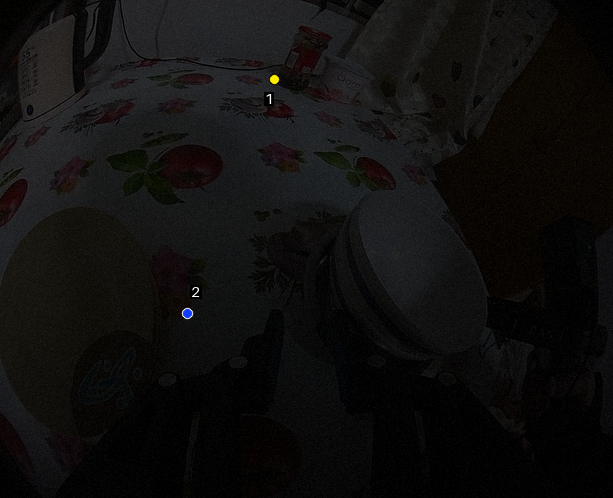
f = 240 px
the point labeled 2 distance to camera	5.6 in
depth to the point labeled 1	14.9 in
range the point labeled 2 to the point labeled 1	18.4 in
